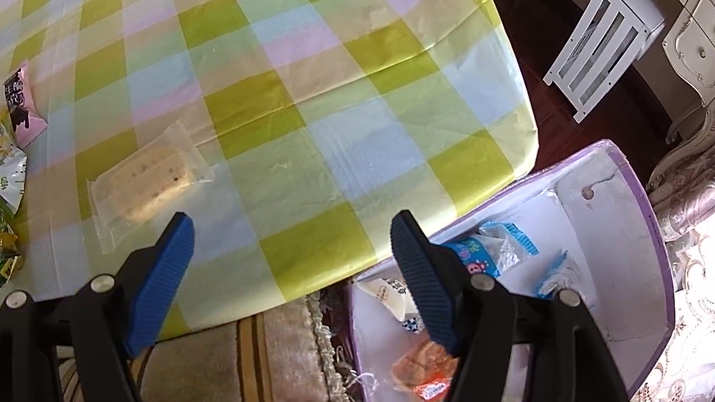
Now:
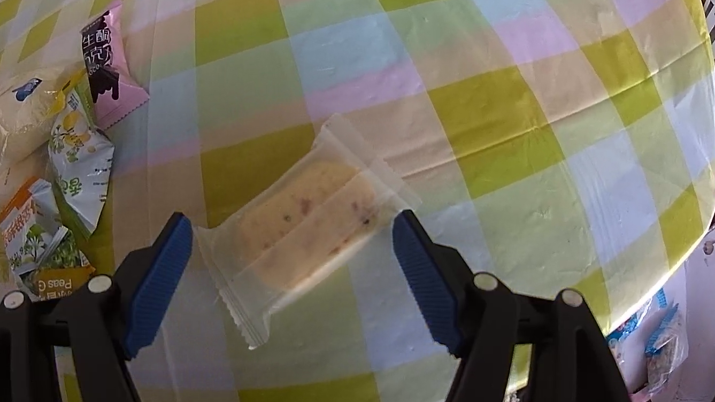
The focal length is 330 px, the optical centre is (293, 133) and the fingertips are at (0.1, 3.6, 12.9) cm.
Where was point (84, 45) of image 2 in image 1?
[6, 93]
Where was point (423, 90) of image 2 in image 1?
[201, 97]
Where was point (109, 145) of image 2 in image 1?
[23, 154]
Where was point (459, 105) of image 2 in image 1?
[223, 102]
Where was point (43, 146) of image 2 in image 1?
out of view
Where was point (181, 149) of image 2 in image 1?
[65, 154]
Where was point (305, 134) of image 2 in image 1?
[131, 134]
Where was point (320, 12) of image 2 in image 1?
[148, 56]
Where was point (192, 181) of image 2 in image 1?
[70, 171]
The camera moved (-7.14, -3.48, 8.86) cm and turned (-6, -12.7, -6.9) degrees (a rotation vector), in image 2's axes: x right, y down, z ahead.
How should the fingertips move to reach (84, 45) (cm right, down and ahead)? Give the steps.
In image 1: (6, 93)
Lens distortion: too large to triangulate
Depth: about 16.8 cm
Right of the camera: about -12.8 cm
Down from the camera: about -5.4 cm
Offset = (right, down, depth) - fingertips = (-12.8, -5.4, 16.8) - (0.1, 3.6, 12.9) = (-12.9, -9.0, 3.9) cm
Between the fingers? no
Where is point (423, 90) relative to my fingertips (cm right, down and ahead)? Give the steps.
In image 1: (201, 97)
Lens distortion: too large to triangulate
Depth: about 14.7 cm
Right of the camera: about 6.2 cm
Down from the camera: about -2.1 cm
Offset = (right, down, depth) - fingertips = (6.2, -2.1, 14.7) - (0.1, 3.6, 12.9) = (6.1, -5.7, 1.8) cm
Between the fingers? no
